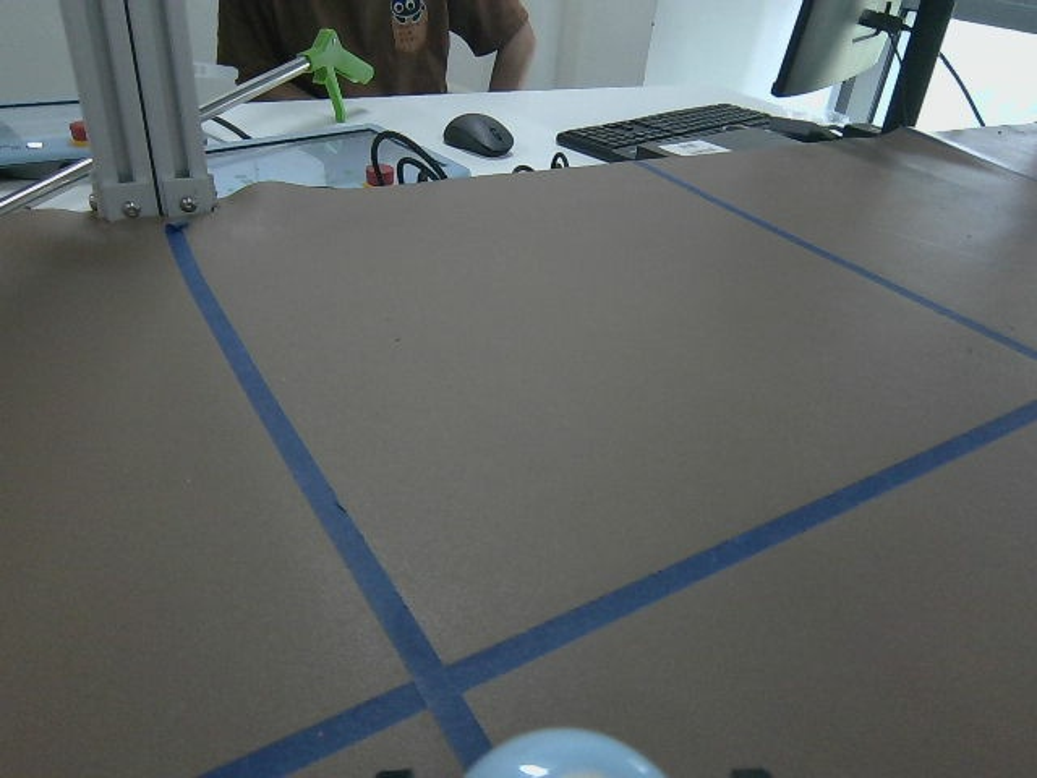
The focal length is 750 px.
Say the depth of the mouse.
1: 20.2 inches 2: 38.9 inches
2
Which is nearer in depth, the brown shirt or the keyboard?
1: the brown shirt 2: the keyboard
2
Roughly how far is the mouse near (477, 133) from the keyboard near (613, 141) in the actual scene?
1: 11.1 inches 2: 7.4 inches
2
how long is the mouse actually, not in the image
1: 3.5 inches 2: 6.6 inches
1
